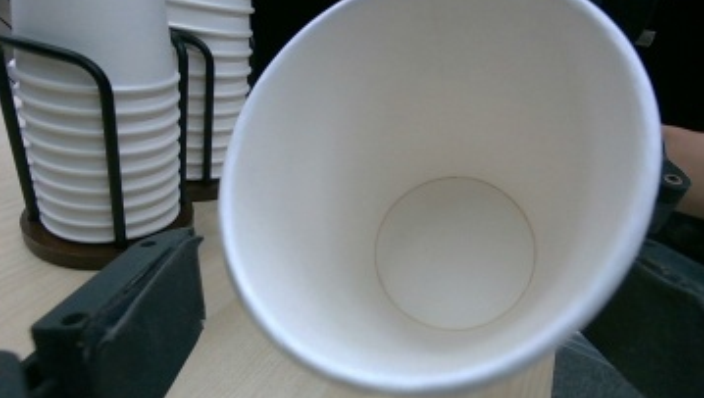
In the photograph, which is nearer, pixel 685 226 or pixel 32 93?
pixel 32 93

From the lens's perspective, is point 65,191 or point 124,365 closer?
point 124,365

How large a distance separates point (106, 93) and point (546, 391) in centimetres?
28.9

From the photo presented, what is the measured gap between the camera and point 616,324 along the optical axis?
74 mm

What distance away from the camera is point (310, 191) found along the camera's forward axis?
111 millimetres

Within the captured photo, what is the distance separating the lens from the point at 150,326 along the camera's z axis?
0.252 feet

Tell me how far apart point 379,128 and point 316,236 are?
3.5cm

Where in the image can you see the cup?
(453, 251)

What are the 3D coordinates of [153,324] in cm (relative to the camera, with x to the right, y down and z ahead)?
(-3.7, 2.3, 7.8)

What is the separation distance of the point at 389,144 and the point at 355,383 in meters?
0.075

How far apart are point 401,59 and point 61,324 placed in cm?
8.9

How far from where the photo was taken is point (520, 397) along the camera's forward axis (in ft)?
0.759

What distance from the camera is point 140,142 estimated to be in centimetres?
25.0

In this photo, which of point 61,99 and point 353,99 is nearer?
point 353,99

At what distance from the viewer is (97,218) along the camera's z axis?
10.07 inches

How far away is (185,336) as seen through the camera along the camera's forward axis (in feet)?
0.293

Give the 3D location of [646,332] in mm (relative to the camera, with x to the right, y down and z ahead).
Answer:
(48, 22, 69)

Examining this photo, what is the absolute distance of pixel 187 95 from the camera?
0.289m
